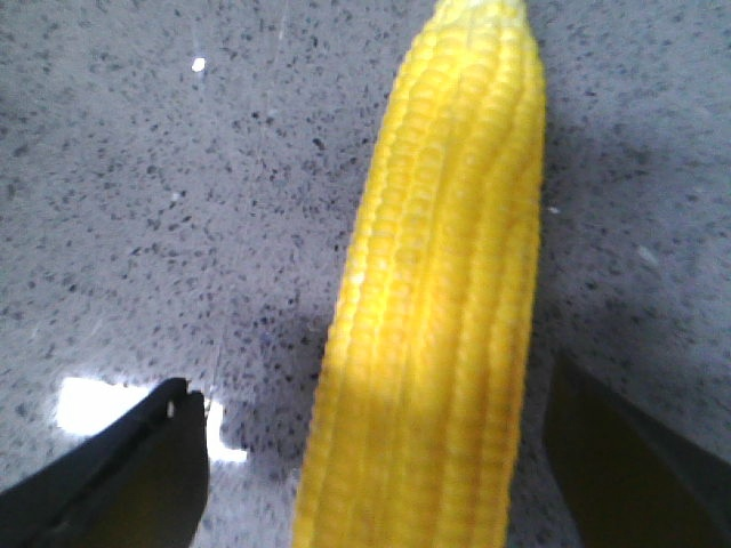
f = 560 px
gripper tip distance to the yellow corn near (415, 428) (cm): 0.9
